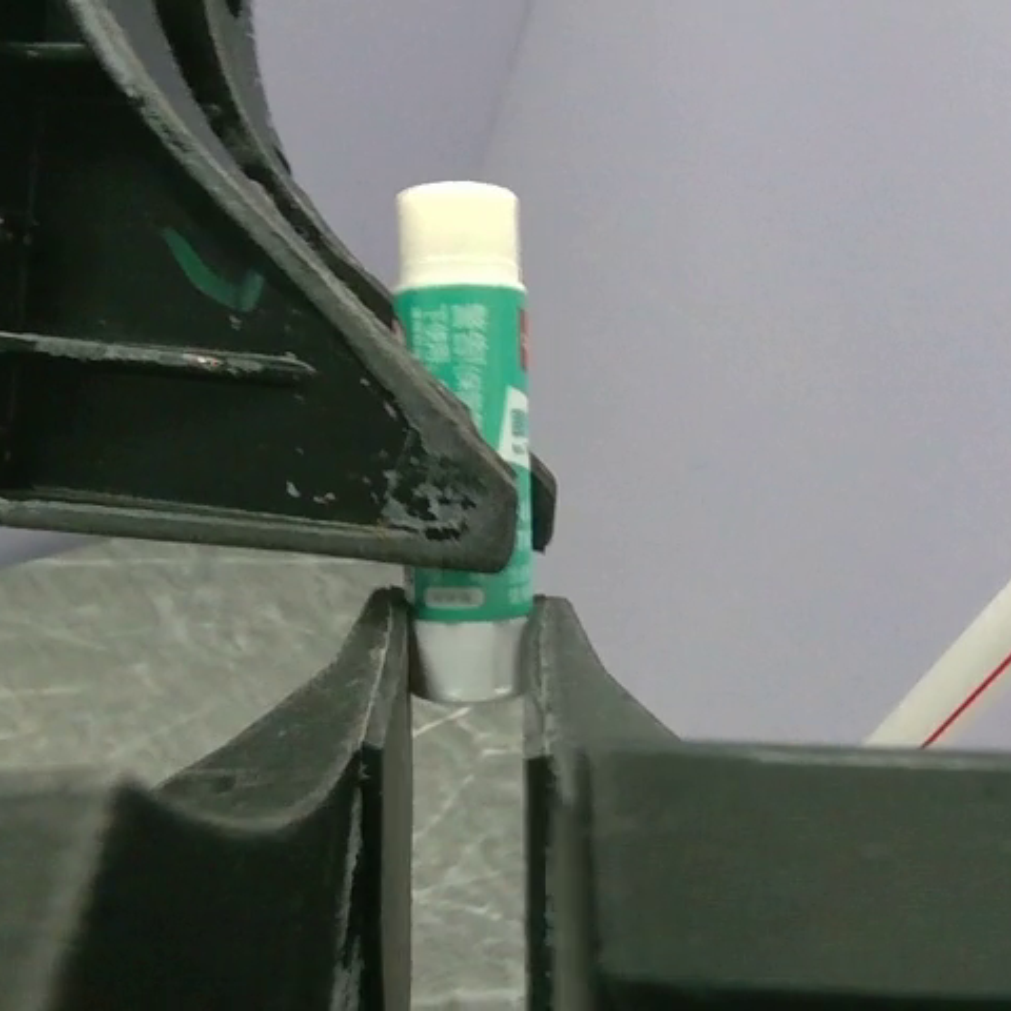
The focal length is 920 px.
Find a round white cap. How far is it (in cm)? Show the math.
Pixel: (456, 215)
Edges: (401, 235), (517, 233)
Apparent size = sqrt((517 - 401)^2 + (235 - 233)^2) = 116 px
True size: about 1.7 cm
Depth = focal length * true size / apparent size = 920 * 1.7 / 116 = 13.5 cm
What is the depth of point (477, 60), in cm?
73.3
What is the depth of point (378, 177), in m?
0.744
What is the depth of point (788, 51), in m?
0.602
